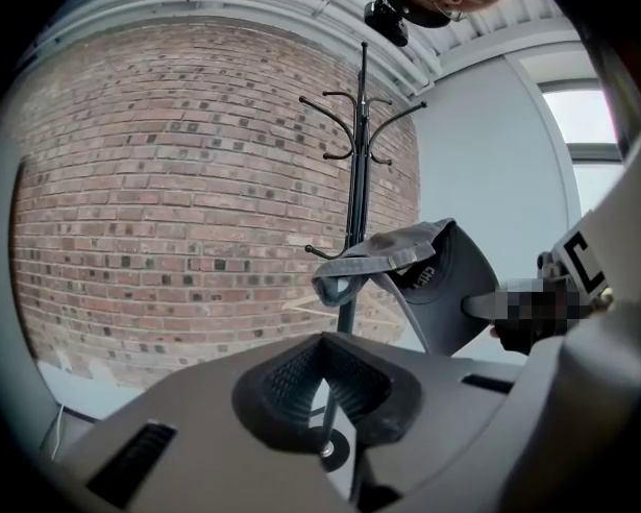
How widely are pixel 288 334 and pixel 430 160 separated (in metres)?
1.722

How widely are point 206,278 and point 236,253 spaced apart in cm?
14.9

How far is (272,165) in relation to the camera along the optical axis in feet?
1.962

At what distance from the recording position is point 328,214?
754mm

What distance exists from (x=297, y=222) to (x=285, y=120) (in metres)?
0.502

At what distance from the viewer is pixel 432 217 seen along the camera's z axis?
3.727 feet

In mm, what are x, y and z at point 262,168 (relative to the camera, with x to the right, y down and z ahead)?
(-242, -364, 579)

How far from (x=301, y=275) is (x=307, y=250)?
0.305 meters

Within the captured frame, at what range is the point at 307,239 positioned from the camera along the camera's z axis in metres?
0.711

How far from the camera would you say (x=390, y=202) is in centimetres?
98.3

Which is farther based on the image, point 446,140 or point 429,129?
point 429,129

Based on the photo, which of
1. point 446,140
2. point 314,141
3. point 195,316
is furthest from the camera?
point 446,140

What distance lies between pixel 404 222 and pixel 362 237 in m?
0.845

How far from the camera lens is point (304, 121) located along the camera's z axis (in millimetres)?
639

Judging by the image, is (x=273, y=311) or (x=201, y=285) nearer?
(x=201, y=285)

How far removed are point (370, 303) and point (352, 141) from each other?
890mm

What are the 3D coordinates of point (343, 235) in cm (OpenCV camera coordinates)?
(11.9, -11.1, 80.7)

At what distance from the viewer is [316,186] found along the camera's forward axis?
70.6 cm

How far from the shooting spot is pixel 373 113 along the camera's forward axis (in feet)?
2.838

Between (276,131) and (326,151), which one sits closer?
(276,131)

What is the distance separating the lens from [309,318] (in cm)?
75.4

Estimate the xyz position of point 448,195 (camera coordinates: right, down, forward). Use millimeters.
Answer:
(1036, -494, 1015)

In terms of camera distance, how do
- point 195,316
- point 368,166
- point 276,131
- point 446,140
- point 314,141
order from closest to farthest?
point 368,166 < point 195,316 < point 276,131 < point 314,141 < point 446,140
